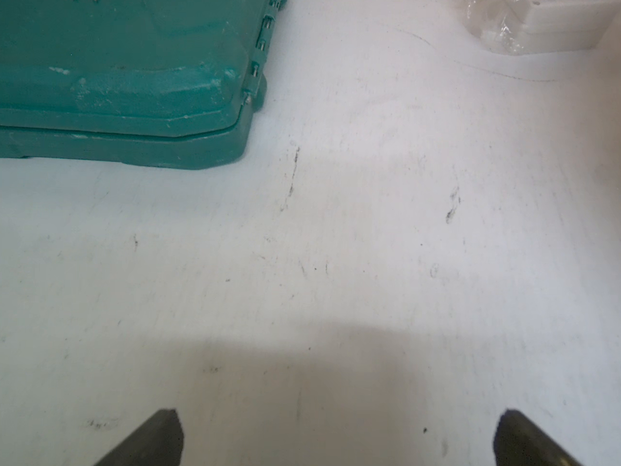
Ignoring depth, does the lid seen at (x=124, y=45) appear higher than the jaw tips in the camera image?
Yes

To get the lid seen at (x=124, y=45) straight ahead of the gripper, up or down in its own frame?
Up

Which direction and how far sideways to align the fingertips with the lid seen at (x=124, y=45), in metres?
Left: 0.103 metres

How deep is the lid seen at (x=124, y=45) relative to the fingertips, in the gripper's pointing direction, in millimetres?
116 millimetres

